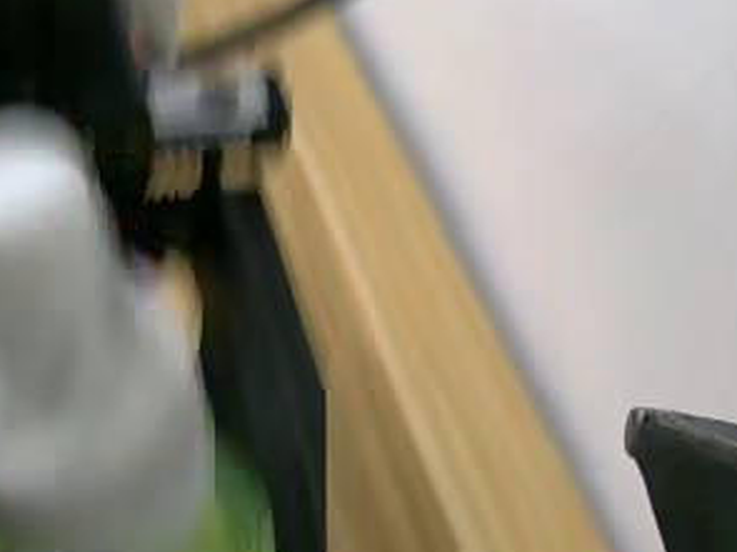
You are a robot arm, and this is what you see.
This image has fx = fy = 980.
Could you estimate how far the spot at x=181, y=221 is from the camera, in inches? 6 in.
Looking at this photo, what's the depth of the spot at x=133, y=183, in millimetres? 142 mm.
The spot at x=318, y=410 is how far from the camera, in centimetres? 14 cm.
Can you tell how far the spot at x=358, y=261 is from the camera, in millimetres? 445 mm.
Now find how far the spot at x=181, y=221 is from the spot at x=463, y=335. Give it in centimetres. 28 cm.
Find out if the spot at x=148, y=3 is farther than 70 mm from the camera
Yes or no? Yes.
